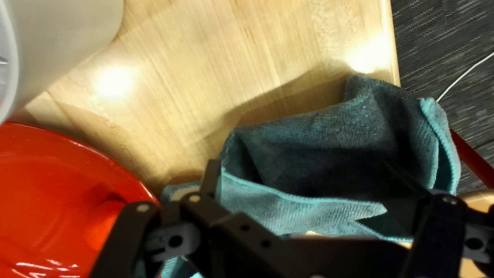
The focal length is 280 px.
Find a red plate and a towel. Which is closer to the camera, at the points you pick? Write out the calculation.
Red plate: at (69, 188), depth ≈ 27.0 cm
Towel: at (306, 178), depth ≈ 23.1 cm
Compare the depths: 23.1 < 27.0
Answer: towel
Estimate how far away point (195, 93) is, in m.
0.223
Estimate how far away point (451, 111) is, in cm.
129.0
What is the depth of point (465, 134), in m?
1.351
